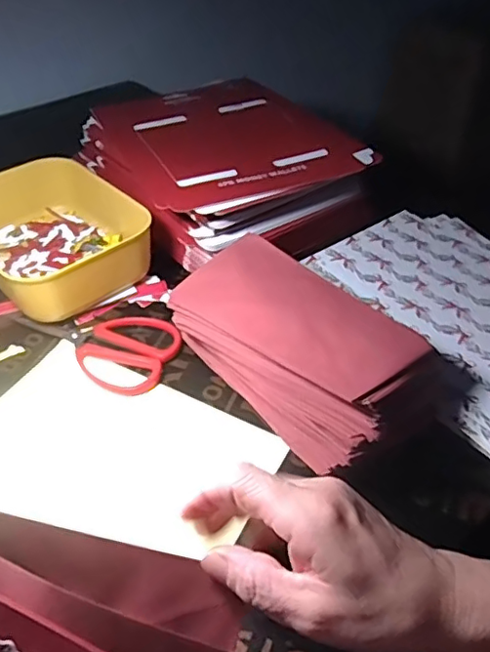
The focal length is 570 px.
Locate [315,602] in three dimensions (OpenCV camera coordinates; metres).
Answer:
(0.031, 0.123, 0.252)

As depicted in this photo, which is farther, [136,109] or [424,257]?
[136,109]

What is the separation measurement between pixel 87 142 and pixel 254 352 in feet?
1.29

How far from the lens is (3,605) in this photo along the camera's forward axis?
0.23m

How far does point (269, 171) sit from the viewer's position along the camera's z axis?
0.55 metres

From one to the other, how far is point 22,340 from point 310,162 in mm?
313

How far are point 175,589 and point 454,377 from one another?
26.3 cm

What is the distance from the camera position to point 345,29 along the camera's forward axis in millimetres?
909

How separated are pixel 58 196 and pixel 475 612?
0.55 m

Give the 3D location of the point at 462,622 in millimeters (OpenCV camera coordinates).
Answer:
(98, 133, 256)

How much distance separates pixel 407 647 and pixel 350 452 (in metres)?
0.12

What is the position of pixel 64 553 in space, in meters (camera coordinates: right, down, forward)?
(-0.080, 0.101, 0.254)

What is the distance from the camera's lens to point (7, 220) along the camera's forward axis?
603 mm

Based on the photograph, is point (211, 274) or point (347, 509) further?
point (211, 274)

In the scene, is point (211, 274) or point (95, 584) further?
point (211, 274)

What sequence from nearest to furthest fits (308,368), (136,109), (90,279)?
1. (308,368)
2. (90,279)
3. (136,109)

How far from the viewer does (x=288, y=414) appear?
38.3 centimetres

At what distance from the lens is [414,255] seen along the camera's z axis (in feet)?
1.79

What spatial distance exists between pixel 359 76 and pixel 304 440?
32.92 inches

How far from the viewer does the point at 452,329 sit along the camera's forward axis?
1.548 ft

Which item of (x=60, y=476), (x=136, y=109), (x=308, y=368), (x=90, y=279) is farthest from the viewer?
(x=136, y=109)

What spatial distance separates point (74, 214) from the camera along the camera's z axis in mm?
624

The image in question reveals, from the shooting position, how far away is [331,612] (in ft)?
0.82
